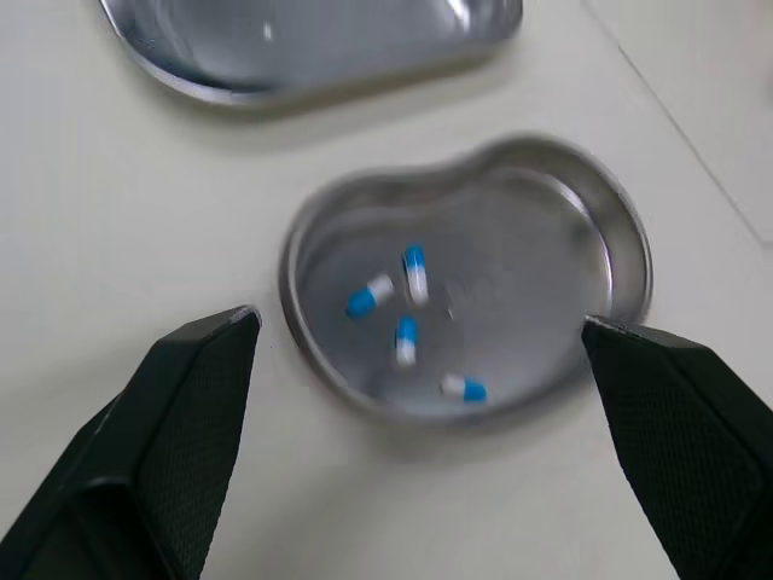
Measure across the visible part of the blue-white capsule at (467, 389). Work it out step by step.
Physical size ≈ 2.0 cm
Edge pixels: (442, 381), (487, 396)
Size in pixels = √((487 − 442)² + (396 − 381)²) = 47 px
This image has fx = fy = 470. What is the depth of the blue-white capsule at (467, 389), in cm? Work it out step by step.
Distance from the camera = focal length × physical size ÷ size in pixels = 470 × 2.0 ÷ 47 = 20.0 cm
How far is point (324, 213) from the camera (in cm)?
18.9
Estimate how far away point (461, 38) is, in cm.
25.8
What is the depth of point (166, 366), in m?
0.068
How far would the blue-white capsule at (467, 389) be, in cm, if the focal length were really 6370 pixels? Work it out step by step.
Distance from the camera = focal length × physical size ÷ size in pixels = 6370 × 2.0 ÷ 47 = 271.1 cm
